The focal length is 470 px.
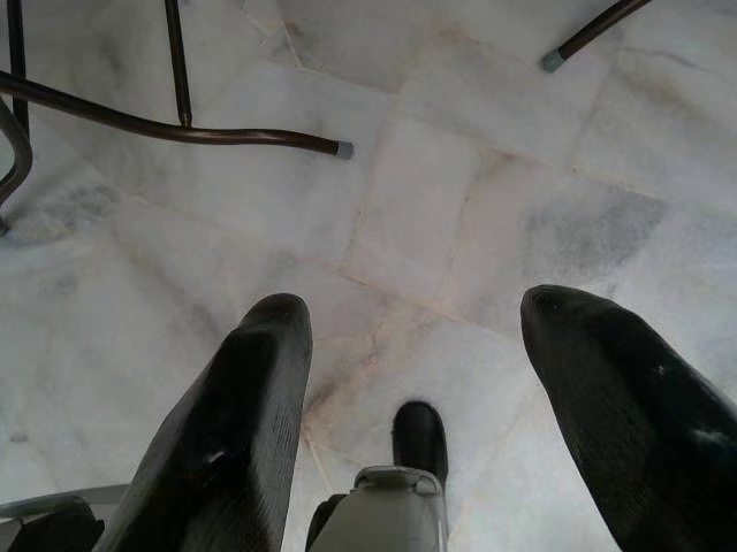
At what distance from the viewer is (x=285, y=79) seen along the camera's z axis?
77.6cm

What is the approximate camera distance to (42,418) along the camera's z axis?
2.488ft

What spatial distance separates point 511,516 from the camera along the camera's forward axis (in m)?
0.60

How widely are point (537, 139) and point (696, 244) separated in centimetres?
25.6

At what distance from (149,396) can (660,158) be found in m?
0.84

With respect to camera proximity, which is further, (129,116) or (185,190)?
(185,190)

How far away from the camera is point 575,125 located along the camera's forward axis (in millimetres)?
668

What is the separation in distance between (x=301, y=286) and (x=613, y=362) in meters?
0.65

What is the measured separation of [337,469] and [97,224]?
58.4cm

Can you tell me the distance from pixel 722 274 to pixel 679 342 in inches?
4.22

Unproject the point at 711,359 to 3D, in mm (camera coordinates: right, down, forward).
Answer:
(447, 112, 596)

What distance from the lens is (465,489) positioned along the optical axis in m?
0.62

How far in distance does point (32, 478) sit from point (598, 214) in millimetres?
960

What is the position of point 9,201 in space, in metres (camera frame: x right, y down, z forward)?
(-0.660, -0.132, 0.851)

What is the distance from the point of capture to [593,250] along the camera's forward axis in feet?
2.09

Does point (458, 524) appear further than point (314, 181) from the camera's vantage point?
No

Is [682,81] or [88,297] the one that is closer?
[682,81]

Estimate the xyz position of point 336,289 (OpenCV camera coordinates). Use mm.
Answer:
(-45, 24, 693)

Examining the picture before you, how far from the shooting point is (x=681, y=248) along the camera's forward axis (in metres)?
0.62

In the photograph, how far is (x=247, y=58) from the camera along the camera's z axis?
0.80m

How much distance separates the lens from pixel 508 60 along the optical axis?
702mm
